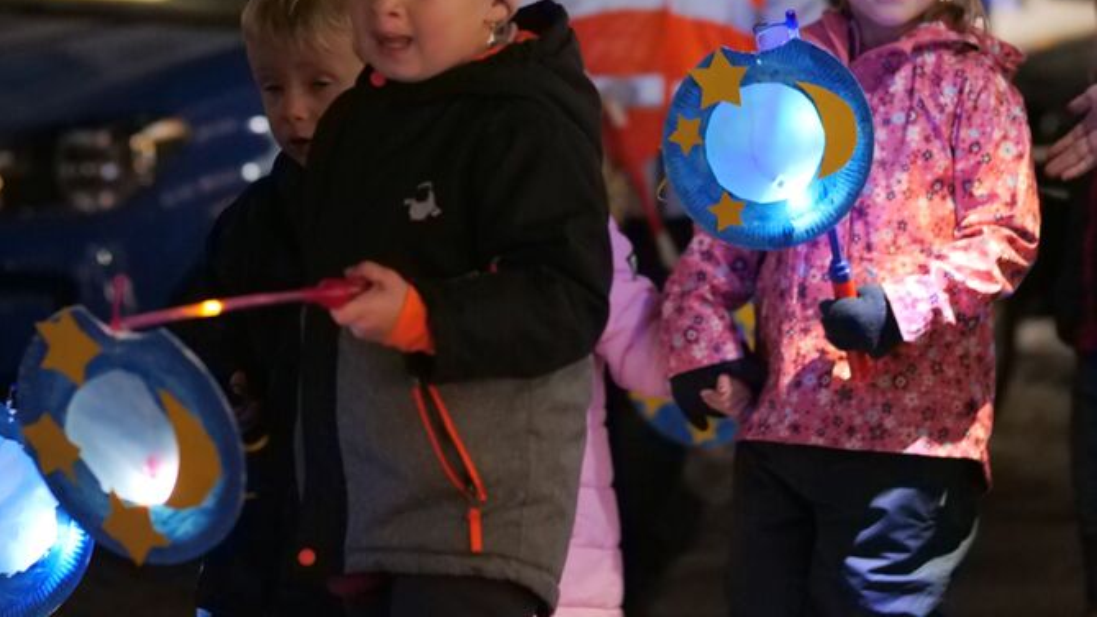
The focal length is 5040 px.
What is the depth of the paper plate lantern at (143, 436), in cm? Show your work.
Edge pixels: (135, 332), (137, 564)
Actual size ≈ 29.0 cm
Size in pixels = √((137 - 135)² + (564 - 332)²) = 232 px
Depth = focal length × actual size / size in pixels = 5040 × 29.0 / 232 = 630.0 cm
